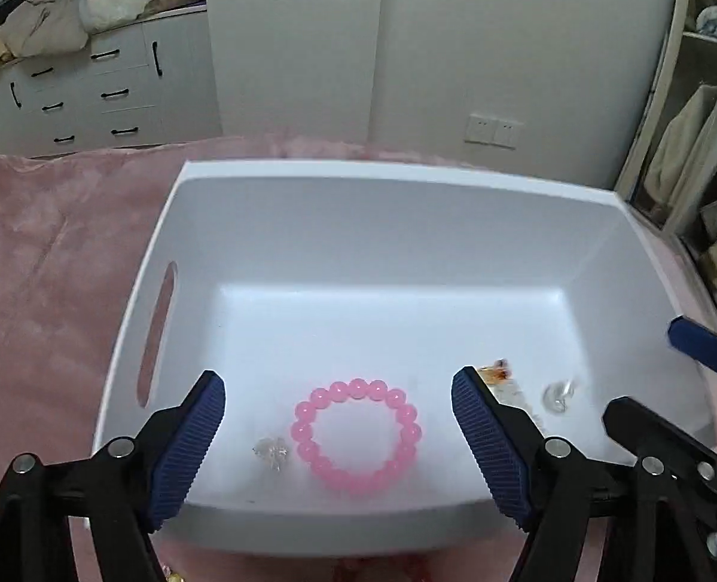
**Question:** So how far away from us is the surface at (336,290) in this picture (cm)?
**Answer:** 25.7 cm.

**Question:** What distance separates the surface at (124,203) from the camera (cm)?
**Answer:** 29.6 cm.

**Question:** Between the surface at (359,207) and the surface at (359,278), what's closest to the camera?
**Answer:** The surface at (359,207).

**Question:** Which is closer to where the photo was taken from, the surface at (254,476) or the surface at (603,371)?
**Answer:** The surface at (254,476).

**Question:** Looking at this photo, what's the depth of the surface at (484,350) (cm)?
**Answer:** 24.4 cm.

